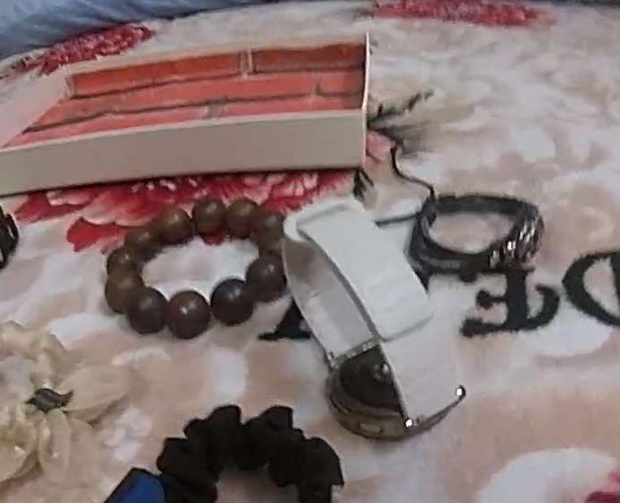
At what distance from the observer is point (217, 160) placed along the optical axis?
0.335 meters

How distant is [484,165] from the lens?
1.051 feet

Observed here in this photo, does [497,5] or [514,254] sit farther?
[497,5]

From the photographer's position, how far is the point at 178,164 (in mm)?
339

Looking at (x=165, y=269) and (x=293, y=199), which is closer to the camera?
(x=165, y=269)

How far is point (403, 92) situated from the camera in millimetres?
448

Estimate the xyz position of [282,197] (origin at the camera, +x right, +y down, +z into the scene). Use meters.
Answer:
(-0.016, -0.031, 0.315)

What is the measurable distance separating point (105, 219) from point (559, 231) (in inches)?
9.87

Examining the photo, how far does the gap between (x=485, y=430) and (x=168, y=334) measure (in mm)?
131

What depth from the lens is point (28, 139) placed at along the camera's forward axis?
45.2 centimetres

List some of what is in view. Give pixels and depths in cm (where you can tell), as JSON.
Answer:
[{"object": "brown wooden bead bracelet", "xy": [193, 266]}, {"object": "floral fleece blanket", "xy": [566, 147], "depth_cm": 32.6}, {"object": "white-strapped wristwatch", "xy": [370, 309], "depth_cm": 16.0}]

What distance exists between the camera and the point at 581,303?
0.678ft

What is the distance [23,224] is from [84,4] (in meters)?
0.737

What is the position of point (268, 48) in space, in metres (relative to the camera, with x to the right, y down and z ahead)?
(-0.045, -0.200, 0.523)

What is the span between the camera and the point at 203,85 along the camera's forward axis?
505 millimetres

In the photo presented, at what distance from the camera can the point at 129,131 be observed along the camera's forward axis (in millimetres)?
328

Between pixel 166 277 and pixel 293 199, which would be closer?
pixel 166 277

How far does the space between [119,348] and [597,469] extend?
184 mm
